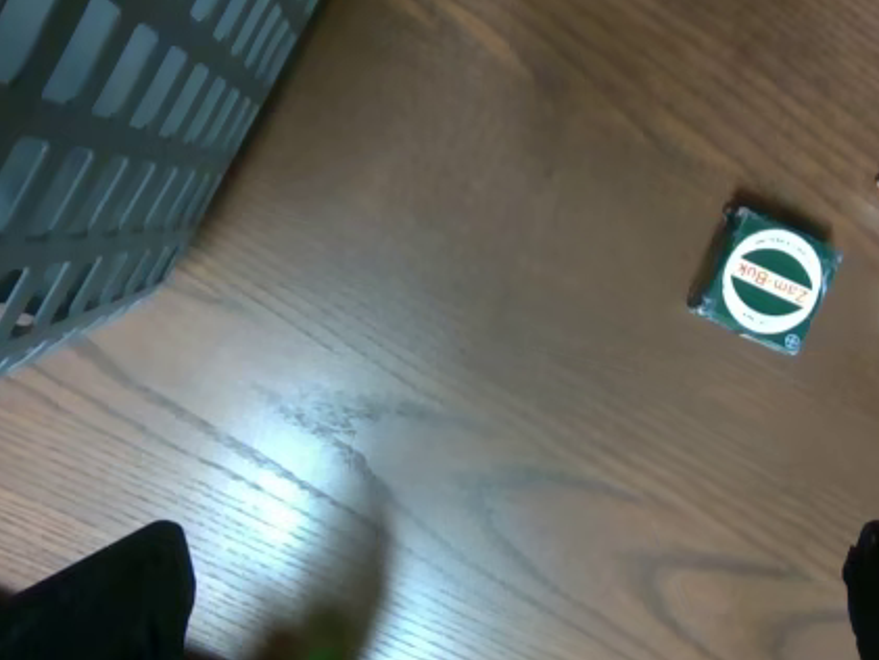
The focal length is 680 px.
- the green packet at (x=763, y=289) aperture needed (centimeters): 6.3
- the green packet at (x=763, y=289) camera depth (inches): 14.3
